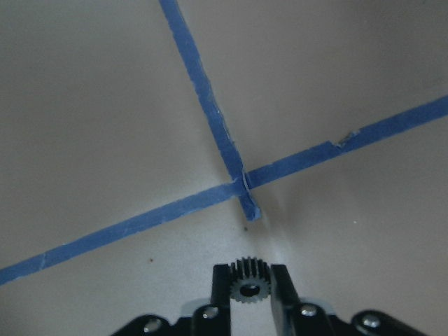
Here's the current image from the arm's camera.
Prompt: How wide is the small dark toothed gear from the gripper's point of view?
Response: about 0.7 in

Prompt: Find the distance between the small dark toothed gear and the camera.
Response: about 5.9 in

